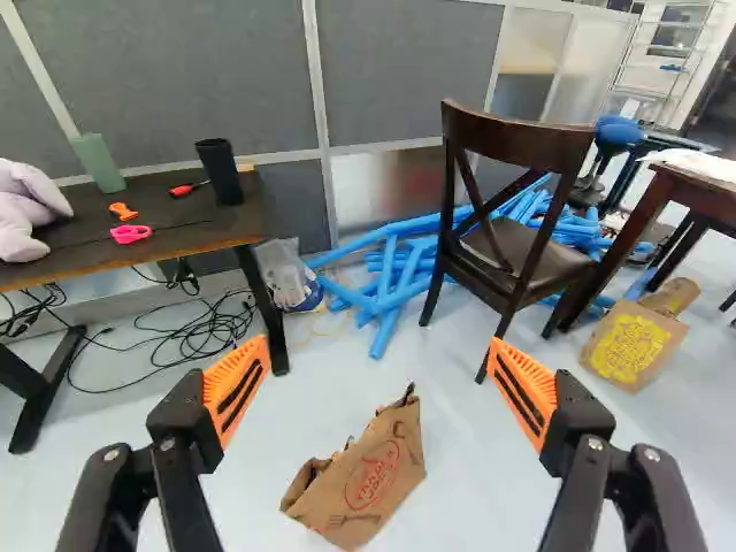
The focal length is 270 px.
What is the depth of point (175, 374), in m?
1.126
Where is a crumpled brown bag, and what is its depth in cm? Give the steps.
Position in the image: (368, 474)
Edge pixels: (305, 526), (421, 438)
Apparent span = √((421 - 305)² + (526 - 438)²) = 146 px
Physical span ≈ 35.0 cm
Depth = focal length × physical span / apparent span = 270 × 35.0 / 146 = 64.7 cm
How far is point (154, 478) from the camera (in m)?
0.095
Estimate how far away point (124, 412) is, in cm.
100.5
